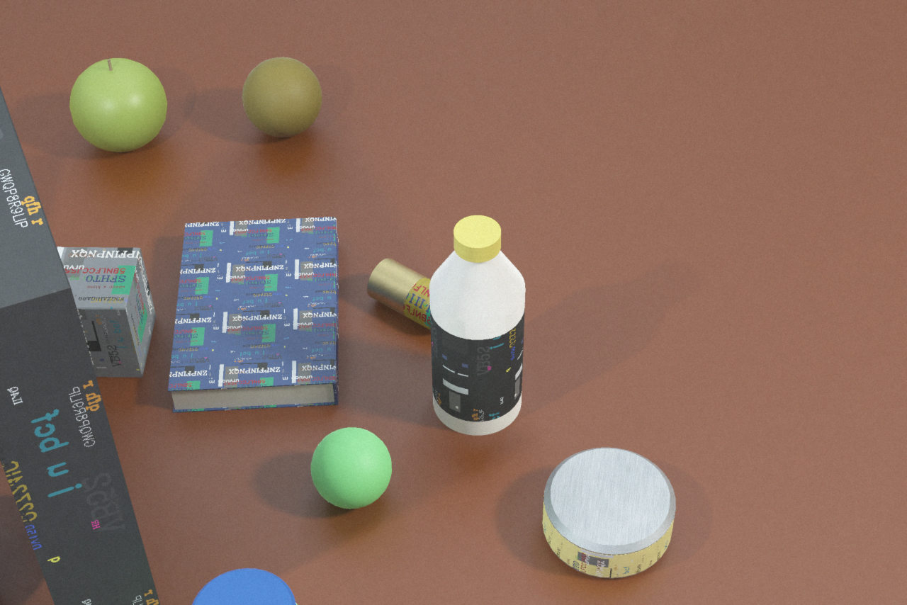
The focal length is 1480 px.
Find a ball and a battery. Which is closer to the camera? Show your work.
Ball: pixel (351, 467), depth: about 95.6 cm
Battery: pixel (401, 290), depth: about 109.2 cm
Compare the depths: 95.6 < 109.2
Closer: ball
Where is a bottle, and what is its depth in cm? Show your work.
Location: (477, 331)
Edges: (430, 325), (524, 325)
Size in the image = 524 - 430 = 94 px
True size: about 6.2 cm
Depth = focal length * true size / size in the image = 1480 * 6.2 / 94 = 97.6 cm
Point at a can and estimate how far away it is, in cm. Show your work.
Location: (609, 512)
Edges: (543, 507), (673, 517)
Size in the image = sqrt((673 - 543)^2 + (517 - 507)^2) = 130 px
True size: about 8.3 cm
Depth = focal length * true size / size in the image = 1480 * 8.3 / 130 = 94.5 cm
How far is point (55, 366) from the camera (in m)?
0.733
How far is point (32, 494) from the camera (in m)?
0.789
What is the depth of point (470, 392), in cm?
100.2
